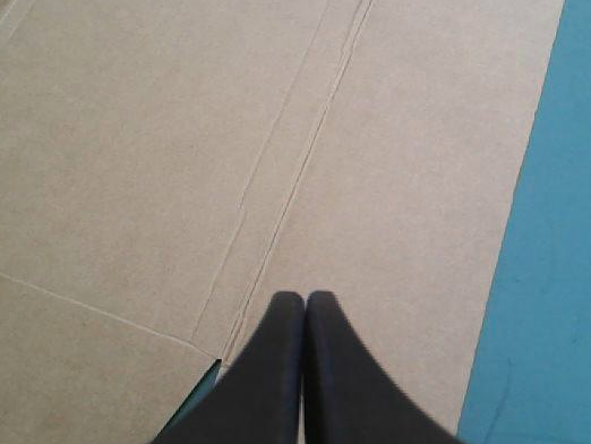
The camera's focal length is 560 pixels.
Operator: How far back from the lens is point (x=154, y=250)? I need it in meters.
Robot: ~0.26 m
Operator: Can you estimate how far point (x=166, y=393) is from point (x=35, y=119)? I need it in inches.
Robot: ~6 in
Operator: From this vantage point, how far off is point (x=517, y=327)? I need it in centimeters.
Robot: ~24 cm
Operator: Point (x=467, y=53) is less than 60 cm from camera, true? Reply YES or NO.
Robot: YES
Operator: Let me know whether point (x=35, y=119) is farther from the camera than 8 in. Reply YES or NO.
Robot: YES
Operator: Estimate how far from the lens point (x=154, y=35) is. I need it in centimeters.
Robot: ~30 cm
